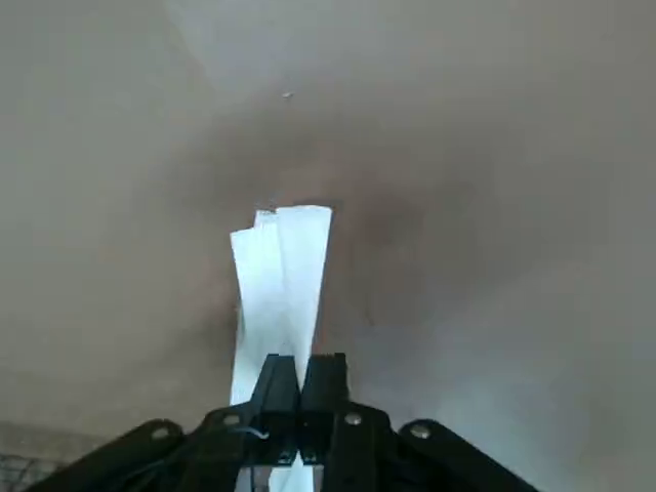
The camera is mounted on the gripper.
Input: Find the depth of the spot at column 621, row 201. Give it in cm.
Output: 17.9 centimetres
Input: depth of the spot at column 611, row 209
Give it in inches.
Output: 7.1 inches
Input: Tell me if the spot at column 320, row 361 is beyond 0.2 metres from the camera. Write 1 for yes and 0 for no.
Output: 0
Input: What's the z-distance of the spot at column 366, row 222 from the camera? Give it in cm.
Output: 17.7 centimetres
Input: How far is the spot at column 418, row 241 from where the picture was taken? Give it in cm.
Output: 18.2 centimetres
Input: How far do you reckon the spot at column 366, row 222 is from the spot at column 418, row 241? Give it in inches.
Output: 1.0 inches
